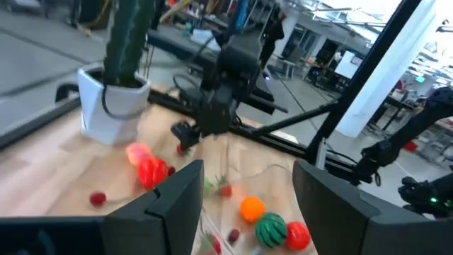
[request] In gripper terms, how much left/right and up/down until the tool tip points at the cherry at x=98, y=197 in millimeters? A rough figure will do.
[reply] left 205mm; down 155mm
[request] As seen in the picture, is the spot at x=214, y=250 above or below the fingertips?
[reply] below
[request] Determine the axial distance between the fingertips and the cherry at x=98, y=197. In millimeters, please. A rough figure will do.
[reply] around 186mm
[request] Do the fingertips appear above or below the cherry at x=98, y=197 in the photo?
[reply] above
